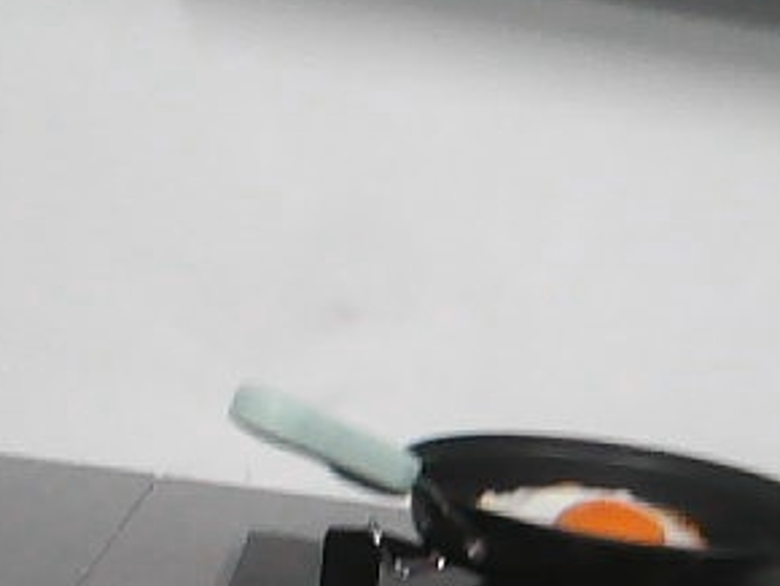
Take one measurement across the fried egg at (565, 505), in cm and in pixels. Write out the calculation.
True size ≈ 8.8 cm
Edge pixels: (481, 492), (699, 528)
Size in the image = sqrt((699 - 481)^2 + (528 - 492)^2) = 221 px
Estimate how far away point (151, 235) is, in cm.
71.1
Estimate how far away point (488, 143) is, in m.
0.71
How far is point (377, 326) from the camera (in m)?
0.73
